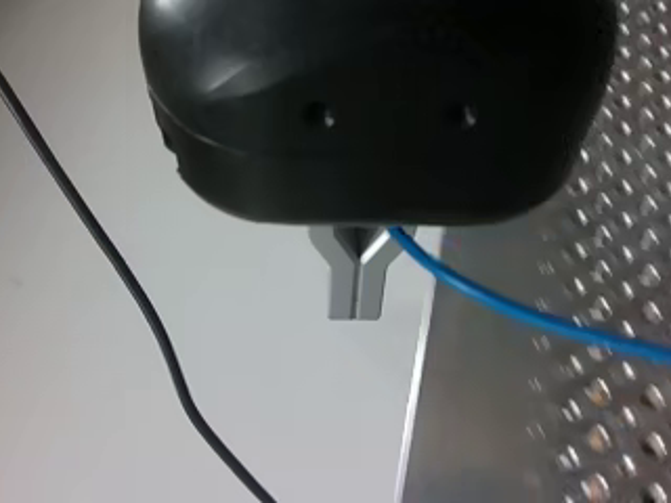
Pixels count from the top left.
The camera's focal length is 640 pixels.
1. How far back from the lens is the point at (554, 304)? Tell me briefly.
Around 29.2 cm.
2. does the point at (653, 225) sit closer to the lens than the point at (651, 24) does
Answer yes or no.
yes
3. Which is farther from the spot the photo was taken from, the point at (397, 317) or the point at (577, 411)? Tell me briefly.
The point at (397, 317) is further away.
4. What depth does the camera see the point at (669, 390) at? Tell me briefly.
Roughly 26.3 cm from the viewpoint.
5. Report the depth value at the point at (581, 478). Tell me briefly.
About 24.9 cm from the camera.
